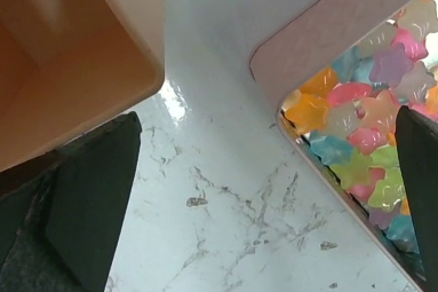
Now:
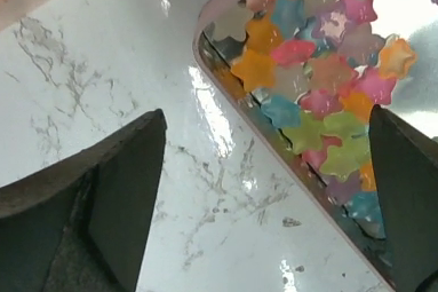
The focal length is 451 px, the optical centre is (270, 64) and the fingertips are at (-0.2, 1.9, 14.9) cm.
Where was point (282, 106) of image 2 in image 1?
[334, 146]
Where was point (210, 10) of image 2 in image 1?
[265, 56]
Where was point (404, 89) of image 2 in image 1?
out of view
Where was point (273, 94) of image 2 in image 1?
[325, 134]
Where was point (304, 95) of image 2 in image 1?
[353, 131]
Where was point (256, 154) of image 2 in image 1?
[299, 186]
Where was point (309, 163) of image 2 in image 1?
[353, 194]
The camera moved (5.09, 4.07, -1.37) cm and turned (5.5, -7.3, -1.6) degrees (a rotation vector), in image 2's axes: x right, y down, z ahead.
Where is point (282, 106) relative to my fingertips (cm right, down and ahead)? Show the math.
Match in image 1: (334, 146)
Lens distortion: small
Corrected for the turn = (334, 146) rotated by (-5.5, 7.3, 1.6) degrees = (393, 197)
Shift in x = 393 - 282 = 111 px
Pixels from centre = 393 - 270 = 123 px
Depth = (focal length × move right - pixels from centre × move ahead) / shift = (451 × 5.09 - 123 × (-1.37)) / 111 = (2295.59 - (-168.51)) / 111 = 2464.1 / 111 = 22.2 cm
Right of the camera = (x - centre x) × depth / focal length = (282 - 270) × 22.2 / 451 = 0.6 cm
Down from the camera = (y - centre y) × depth / focal length = (106 - 64) × 22.2 / 451 = 2.1 cm
Offset = (right, down, depth) - fingertips = (0.6, 2.1, 22.2) - (-0.2, 1.9, 14.9) = (0.8, 0.2, 7.3) cm
If I closed now, would that point be between the fingertips? no
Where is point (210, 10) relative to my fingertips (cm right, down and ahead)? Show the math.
Match in image 1: (265, 56)
Lens distortion: small
Corrected for the turn = (265, 56) rotated by (-5.5, 7.3, 1.6) degrees = (322, 100)
Shift in x = 322 - 210 = 112 px
Pixels from centre = 322 - 270 = 52 px
Depth = (focal length × move right - pixels from centre × move ahead) / shift = (451 × 5.09 - 52 × (-1.37)) / 112 = (2295.59 - (-71.24)) / 112 = 2366.83 / 112 = 21.1 cm
Right of the camera = (x - centre x) × depth / focal length = (210 - 270) × 21.1 / 451 = -2.8 cm
Down from the camera = (y - centre y) × depth / focal length = (10 - 64) × 21.1 / 451 = -2.5 cm
Offset = (right, down, depth) - fingertips = (-2.8, -2.5, 21.1) - (-0.2, 1.9, 14.9) = (-2.6, -4.4, 6.2) cm
If I closed now, would that point be between the fingertips? no
